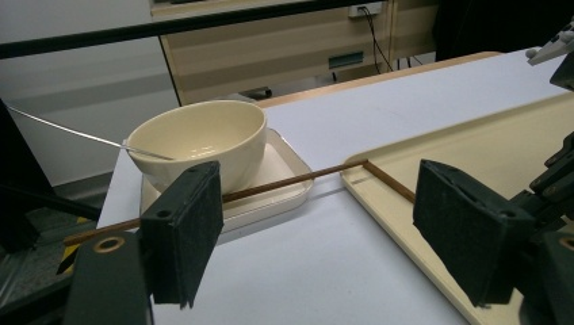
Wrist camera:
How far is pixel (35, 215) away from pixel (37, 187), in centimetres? 27.8 centimetres.
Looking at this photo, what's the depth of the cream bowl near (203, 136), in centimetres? 30.7 centimetres.
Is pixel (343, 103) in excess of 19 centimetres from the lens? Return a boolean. True
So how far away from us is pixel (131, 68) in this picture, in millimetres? 1240 millimetres.
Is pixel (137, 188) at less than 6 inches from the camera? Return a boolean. False
